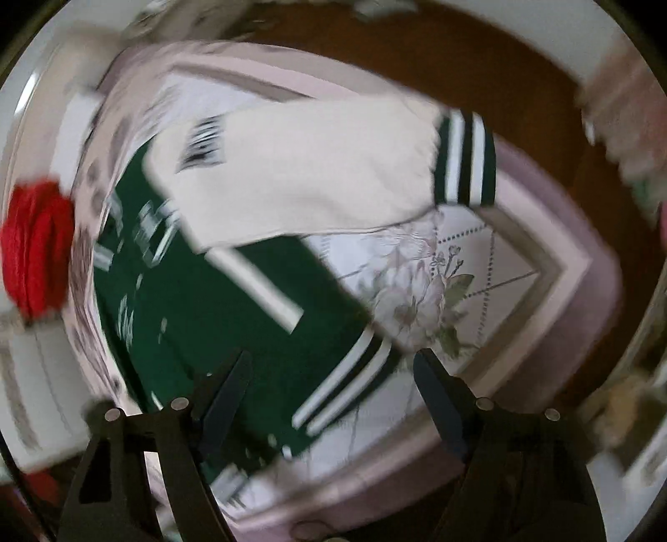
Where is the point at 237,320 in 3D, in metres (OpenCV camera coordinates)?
(-0.068, 0.038, 0.212)

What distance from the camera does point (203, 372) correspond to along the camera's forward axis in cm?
24.4

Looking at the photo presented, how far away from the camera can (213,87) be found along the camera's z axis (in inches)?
7.98

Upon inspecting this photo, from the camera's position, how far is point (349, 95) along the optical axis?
15.8cm

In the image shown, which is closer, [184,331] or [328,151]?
[328,151]

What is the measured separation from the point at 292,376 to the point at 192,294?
12.5 cm

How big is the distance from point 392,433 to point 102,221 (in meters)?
0.522

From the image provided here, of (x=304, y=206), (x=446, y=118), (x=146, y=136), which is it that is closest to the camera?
(x=446, y=118)

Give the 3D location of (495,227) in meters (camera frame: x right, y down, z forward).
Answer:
(0.115, -0.031, 0.136)

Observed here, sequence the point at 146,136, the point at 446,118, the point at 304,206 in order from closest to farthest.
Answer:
the point at 446,118
the point at 304,206
the point at 146,136

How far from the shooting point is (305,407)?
19.8 cm

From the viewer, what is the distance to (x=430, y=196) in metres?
0.146

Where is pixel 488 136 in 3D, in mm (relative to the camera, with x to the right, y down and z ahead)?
(112, -91, 122)

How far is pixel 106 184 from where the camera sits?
324 mm

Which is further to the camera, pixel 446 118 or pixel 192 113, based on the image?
pixel 192 113

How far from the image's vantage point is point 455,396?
0.223ft

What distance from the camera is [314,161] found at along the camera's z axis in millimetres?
167

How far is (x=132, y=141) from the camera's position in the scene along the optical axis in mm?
274

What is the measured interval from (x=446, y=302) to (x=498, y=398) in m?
0.089

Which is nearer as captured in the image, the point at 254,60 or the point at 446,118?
the point at 446,118

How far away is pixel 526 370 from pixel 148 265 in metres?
0.391

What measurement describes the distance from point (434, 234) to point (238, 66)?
0.248 metres

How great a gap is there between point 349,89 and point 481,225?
0.136 meters
